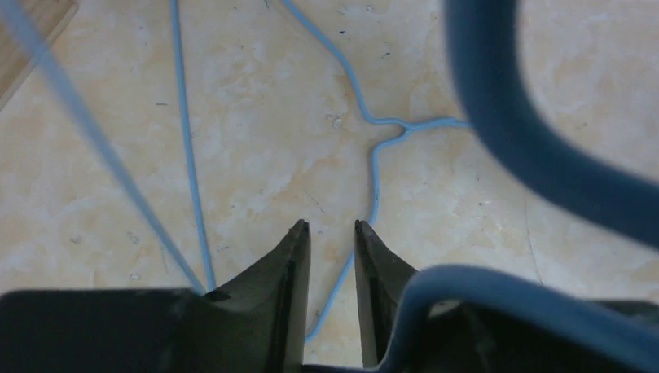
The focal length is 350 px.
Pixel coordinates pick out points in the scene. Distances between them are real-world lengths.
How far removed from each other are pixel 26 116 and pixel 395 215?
25.8cm

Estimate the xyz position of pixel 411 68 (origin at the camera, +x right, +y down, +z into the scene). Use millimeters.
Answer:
(56, -81, 238)

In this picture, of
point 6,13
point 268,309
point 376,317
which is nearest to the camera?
point 268,309

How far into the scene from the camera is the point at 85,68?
24.0 cm

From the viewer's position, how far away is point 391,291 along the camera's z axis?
0.077 m

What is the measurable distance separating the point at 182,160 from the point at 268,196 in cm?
6.3

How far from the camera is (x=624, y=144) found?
0.234 metres

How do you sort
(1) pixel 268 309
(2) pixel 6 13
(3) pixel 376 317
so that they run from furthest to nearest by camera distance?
(2) pixel 6 13
(3) pixel 376 317
(1) pixel 268 309

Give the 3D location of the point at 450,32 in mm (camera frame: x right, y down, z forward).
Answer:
(83, -106, 239)

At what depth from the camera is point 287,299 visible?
0.267 feet

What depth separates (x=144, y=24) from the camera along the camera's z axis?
24.1cm

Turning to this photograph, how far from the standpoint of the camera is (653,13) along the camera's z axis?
0.239 meters

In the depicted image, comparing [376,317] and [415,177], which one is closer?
[376,317]

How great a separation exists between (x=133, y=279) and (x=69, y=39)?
0.561 feet

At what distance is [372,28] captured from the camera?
0.788 ft

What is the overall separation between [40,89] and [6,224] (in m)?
0.093

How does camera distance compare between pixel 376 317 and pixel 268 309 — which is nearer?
pixel 268 309

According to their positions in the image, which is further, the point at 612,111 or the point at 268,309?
the point at 612,111

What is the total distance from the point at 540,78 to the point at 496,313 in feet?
0.842

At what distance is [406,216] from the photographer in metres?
0.232

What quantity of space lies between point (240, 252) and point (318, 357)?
8.5cm

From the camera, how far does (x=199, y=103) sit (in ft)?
0.780

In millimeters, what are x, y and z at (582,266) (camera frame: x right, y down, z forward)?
(167, 53, 229)
